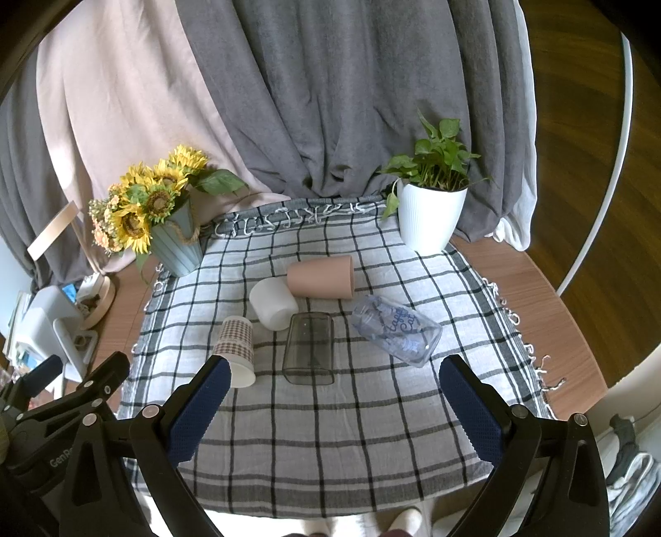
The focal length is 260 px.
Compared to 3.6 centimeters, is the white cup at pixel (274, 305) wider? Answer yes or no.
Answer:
yes
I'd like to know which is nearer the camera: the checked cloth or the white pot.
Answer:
the checked cloth
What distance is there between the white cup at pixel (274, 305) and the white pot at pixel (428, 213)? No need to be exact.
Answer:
31 centimeters
